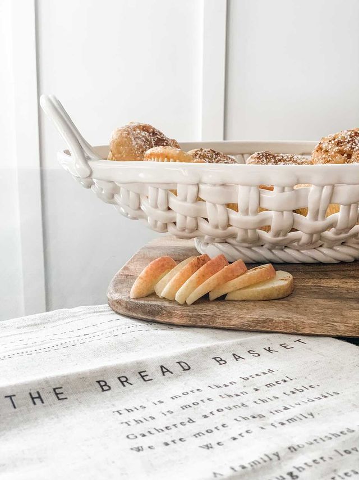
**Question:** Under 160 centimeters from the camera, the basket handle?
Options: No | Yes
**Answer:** Yes

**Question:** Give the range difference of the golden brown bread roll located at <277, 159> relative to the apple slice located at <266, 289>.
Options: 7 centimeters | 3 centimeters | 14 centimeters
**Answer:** 14 centimeters

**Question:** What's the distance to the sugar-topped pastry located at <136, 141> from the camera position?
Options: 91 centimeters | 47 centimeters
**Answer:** 91 centimeters

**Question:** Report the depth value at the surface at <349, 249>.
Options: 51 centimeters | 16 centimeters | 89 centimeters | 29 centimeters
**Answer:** 89 centimeters

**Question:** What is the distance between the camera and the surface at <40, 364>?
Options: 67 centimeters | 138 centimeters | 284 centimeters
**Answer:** 67 centimeters

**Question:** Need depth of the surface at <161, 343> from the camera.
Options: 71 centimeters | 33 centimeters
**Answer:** 71 centimeters

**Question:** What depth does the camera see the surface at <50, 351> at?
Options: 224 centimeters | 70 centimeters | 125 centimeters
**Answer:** 70 centimeters

